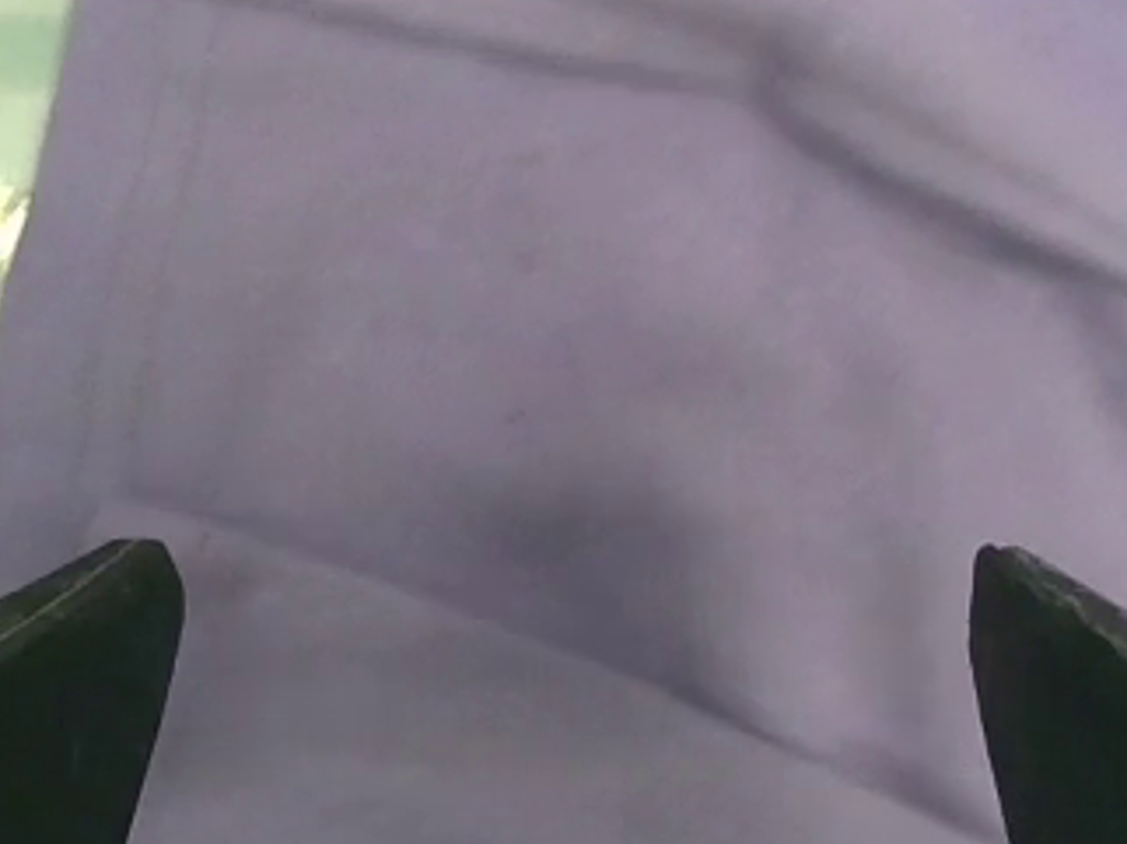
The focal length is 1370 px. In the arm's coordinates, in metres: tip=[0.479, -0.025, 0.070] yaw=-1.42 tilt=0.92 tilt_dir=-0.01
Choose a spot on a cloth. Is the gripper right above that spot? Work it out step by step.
Cloth: pixel (729, 120)
Going straight down, the gripper lands at: (512, 542)
Error right in the picture: about 0.032 m
Error up in the picture: about 0.062 m
Picture right, in the arm's axes = (cos(yaw), sin(yaw)) = (cos(-1.42), sin(-1.42)) = (0.150, -0.989)
Picture up, in the arm's axes = (-sin(yaw), cos(yaw)) = (0.989, 0.150)
Move = error right * picture right + error up * picture up = 0.032 * (0.150, -0.989) + 0.062 * (0.989, 0.150) = (0.066, -0.022) m
New position = tip + move = (0.479, -0.025) + (0.066, -0.022) = (0.545, -0.047) m
Distance to move = sqrt(0.066^2 + (-0.022)^2) = 0.070 m
Lined up (within 0.02 m)? 0.070 >= 0.02, so no
